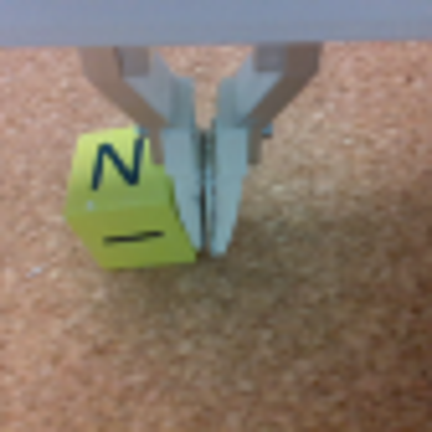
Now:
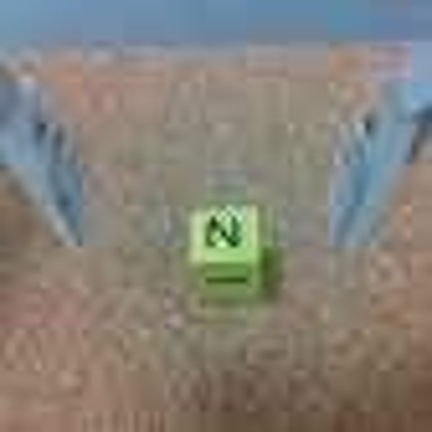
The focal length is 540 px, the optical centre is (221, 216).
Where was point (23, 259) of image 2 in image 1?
out of view
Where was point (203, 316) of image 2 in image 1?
[11, 302]
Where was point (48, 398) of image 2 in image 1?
out of view
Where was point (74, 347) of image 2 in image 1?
out of view
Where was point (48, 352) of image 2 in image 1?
out of view
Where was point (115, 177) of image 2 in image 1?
out of view
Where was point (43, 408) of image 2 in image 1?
out of view
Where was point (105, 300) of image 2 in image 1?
out of view
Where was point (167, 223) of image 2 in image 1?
out of view
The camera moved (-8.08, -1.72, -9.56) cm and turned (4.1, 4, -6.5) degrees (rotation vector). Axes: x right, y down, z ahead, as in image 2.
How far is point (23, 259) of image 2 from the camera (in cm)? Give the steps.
In image 1: out of view, so can't triangulate
Depth ≈ 31.2 cm
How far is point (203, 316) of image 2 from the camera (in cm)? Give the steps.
In image 1: (11, 302)
Lens distortion: small
Without the rotation = (11, 302) rotated by (-4.1, -4, 6.5) degrees = (-48, 318)
Disparity in x = -48 - 203 = -251 px
Pixels from centre = -48 - 221 = -269 px
Depth = (focal length * move right - pixels from centre * move ahead) / disparity = (540 * (-8.08) - (-269) * (-9.56)) / (-251) = (-4363.2 - 2571.64) / (-251) = -6934.84 / (-251) = 27.6 cm
